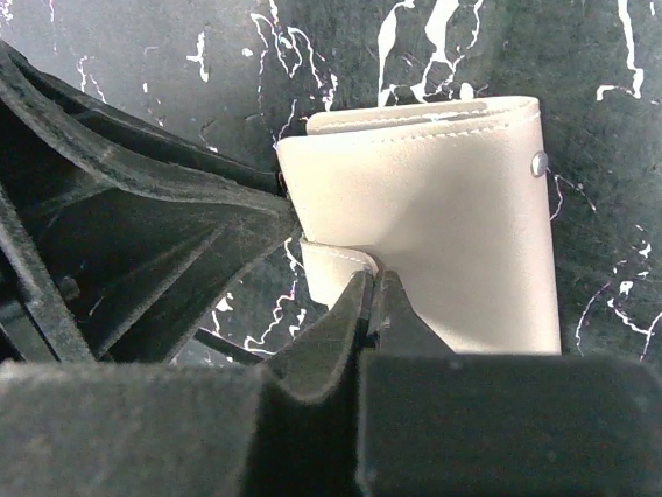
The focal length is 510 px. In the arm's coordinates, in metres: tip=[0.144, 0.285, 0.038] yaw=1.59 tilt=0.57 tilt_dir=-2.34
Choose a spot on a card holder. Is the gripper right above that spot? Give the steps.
Card holder: at (418, 182)
Going straight down, the gripper lands at: (408, 241)
Offset right in the picture ≈ 0.011 m
Offset up in the picture ≈ 0.031 m
Picture right, in the arm's axes = (cos(yaw), sin(yaw)) = (cos(1.59), sin(1.59)) = (-0.019, 1.000)
Picture up, in the arm's axes = (-sin(yaw), cos(yaw)) = (-1.000, -0.019)
Move = offset right × picture right + offset up × picture up = 0.011 × (-0.019, 1.000) + 0.031 × (-1.000, -0.019) = (-0.031, 0.010) m
Goal = tip + move = (0.144, 0.285) + (-0.031, 0.010) = (0.113, 0.295) m
Length of the move = √((-0.031)² + 0.010²) = 0.033 m
Lined up (within 0.02 m)? 0.033 ≥ 0.02, so no
